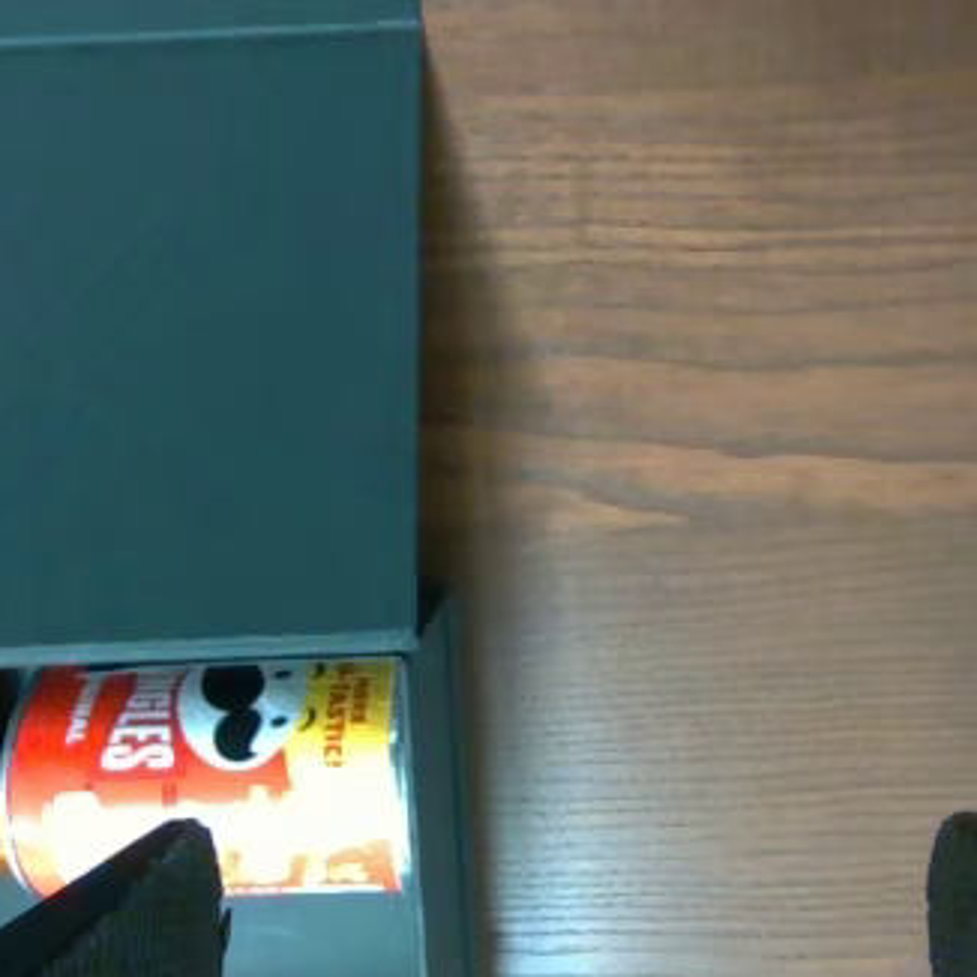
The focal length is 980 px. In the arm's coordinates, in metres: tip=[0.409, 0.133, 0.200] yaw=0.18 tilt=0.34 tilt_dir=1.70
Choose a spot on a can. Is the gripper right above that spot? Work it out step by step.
Can: pixel (247, 747)
Where the gripper would land: (550, 588)
Gap right in the picture ≈ -0.074 m
Gap up in the picture ≈ -0.031 m
Picture right, in the arm's axes = (cos(yaw), sin(yaw)) = (cos(0.18), sin(0.18)) = (0.984, 0.179)
Picture up, in the arm's axes = (-sin(yaw), cos(yaw)) = (-0.179, 0.984)
Move = gap right × picture right + gap up × picture up = -0.074 × (0.984, 0.179) + (-0.031) × (-0.179, 0.984) = (-0.067, -0.044) m
Target = tip + move = (0.409, 0.133) + (-0.067, -0.044) = (0.342, 0.089) m
Distance to move = √((-0.067)² + (-0.044)²) = 0.080 m
Lined up (within 0.02 m)? 0.080 ≥ 0.02, so no
